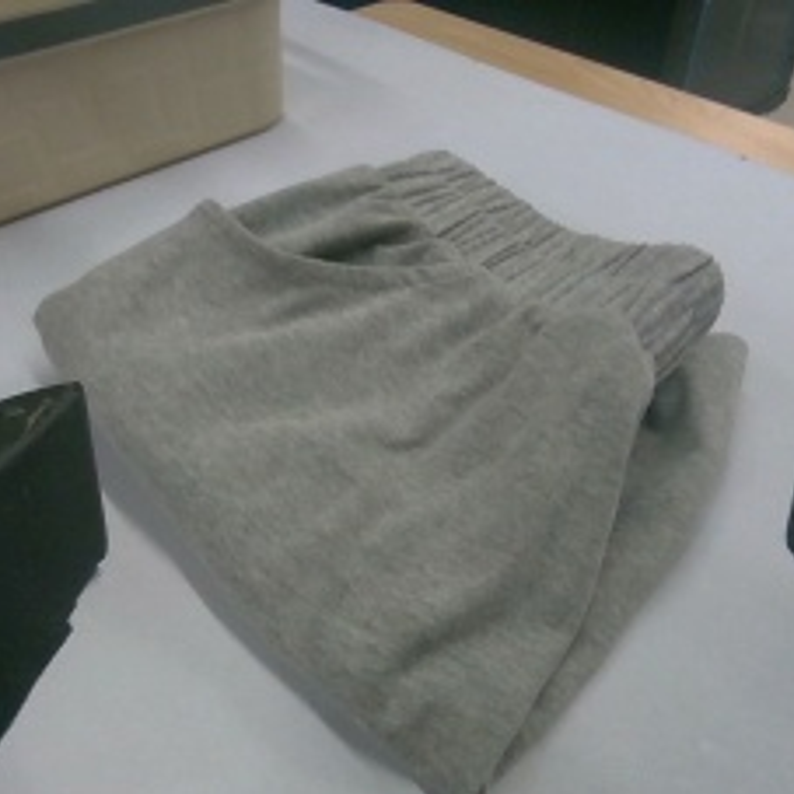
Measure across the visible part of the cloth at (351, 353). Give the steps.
Actual size ≈ 20.0 cm
Opposite edges: (195, 210), (633, 612)
Apparent size = √((633 - 195)² + (612 - 210)²) = 595 px
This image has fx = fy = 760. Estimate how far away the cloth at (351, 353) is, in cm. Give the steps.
Distance = focal length × actual size / apparent size = 760 × 20.0 / 595 = 25.5 cm
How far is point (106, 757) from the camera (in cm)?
18.9
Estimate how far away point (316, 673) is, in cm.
19.3
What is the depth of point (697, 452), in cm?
24.0
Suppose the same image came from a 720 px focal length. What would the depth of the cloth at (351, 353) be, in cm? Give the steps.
Distance = focal length × actual size / apparent size = 720 × 20.0 / 595 = 24.2 cm
